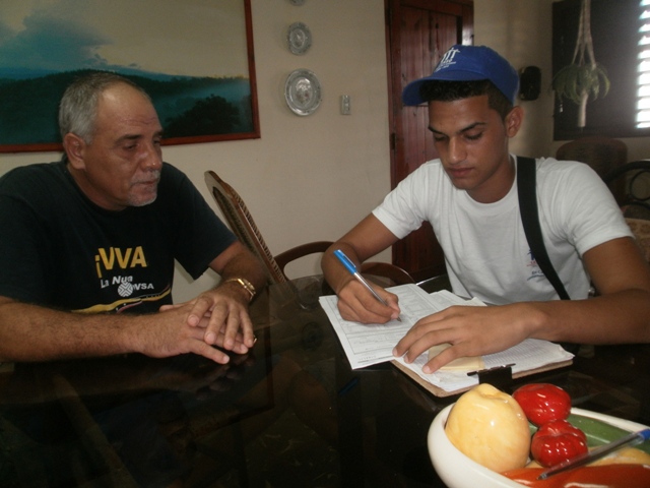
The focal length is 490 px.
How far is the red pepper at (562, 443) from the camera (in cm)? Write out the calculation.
Edge pixels: (530, 446), (587, 446)
Actual size ~ 4.8 cm
Size in the image = 587 - 530 = 57 px
Depth = focal length * actual size / size in the image = 490 * 4.8 / 57 = 41.3 cm
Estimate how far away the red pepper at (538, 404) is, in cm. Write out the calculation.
Edge pixels: (513, 397), (570, 397)
Actual size ~ 5.2 cm
Size in the image = 570 - 513 = 57 px
Depth = focal length * actual size / size in the image = 490 * 5.2 / 57 = 44.7 cm
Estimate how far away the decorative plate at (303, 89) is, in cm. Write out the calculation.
Edge pixels: (303, 68), (303, 116)
Actual size ~ 26.5 cm
Size in the image = 116 - 68 = 48 px
Depth = focal length * actual size / size in the image = 490 * 26.5 / 48 = 270.5 cm
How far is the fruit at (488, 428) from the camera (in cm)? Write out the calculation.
Edge pixels: (447, 415), (529, 457)
Actual size ~ 8.0 cm
Size in the image = sqrt((529 - 447)**2 + (457 - 415)**2) = 92 px
Depth = focal length * actual size / size in the image = 490 * 8.0 / 92 = 42.6 cm
